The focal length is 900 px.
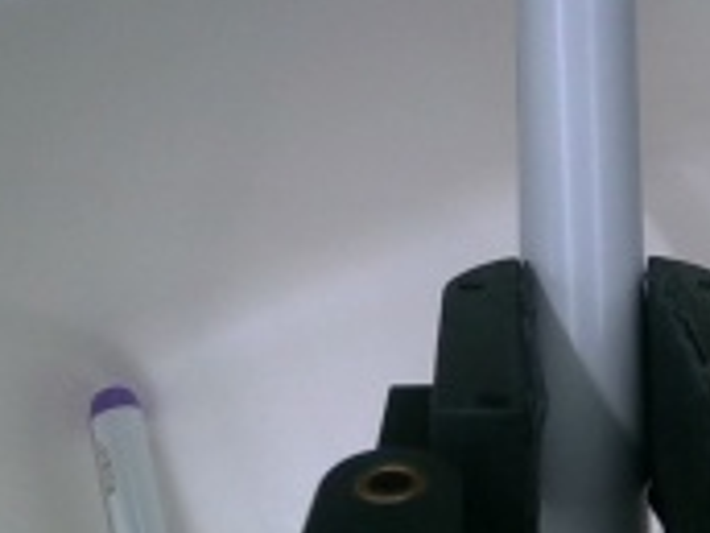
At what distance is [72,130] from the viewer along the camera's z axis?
0.752 feet

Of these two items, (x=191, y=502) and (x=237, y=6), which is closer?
(x=237, y=6)

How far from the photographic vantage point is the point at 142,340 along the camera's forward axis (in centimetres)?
30.1

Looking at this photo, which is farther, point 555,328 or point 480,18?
point 480,18

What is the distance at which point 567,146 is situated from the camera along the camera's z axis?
0.10m

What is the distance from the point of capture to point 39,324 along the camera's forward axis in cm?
27.9

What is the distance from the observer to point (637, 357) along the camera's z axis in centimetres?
9.4

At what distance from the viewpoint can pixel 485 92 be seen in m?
0.26

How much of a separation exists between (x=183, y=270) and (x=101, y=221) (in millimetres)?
36

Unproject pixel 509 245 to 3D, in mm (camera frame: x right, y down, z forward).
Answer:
(53, -7, 300)

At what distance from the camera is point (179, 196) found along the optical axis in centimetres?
25.9

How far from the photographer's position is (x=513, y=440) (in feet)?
0.24

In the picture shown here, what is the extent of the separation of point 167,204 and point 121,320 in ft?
0.17

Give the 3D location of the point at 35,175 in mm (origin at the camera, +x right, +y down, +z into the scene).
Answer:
(-77, -22, 237)

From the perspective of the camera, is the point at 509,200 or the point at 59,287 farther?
the point at 509,200

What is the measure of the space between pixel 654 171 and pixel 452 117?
7.6 centimetres

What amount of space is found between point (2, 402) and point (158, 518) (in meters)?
0.06

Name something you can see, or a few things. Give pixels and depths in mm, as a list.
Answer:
- purple-tipped marker (130,489): 283 mm
